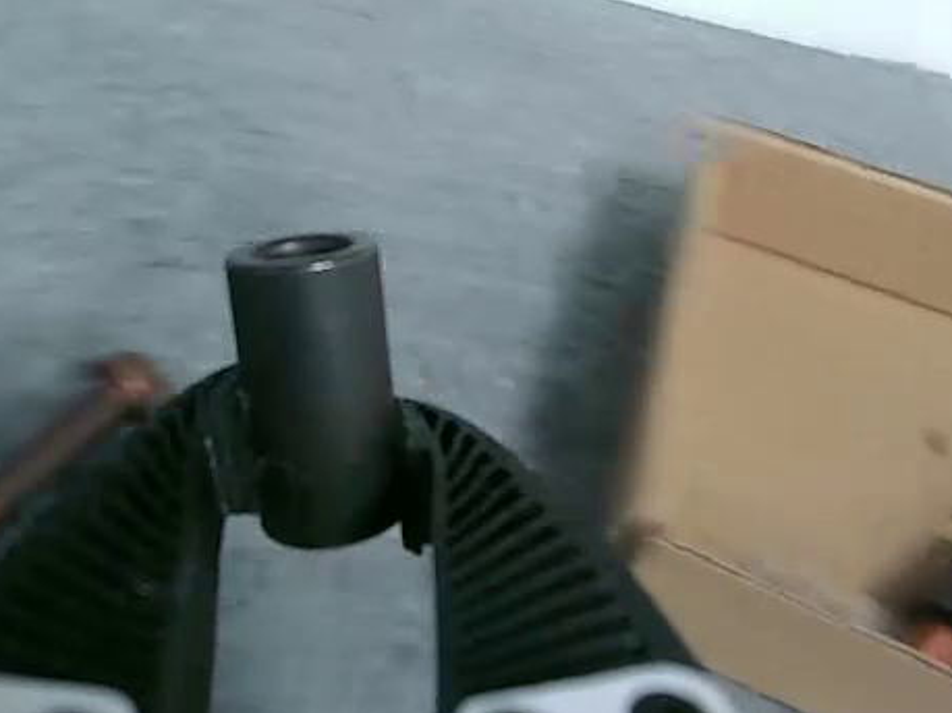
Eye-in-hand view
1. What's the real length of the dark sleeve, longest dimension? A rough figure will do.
Around 38mm long.
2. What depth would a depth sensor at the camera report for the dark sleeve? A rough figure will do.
105mm from the camera.
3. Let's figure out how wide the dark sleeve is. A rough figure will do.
My estimate is 17mm.
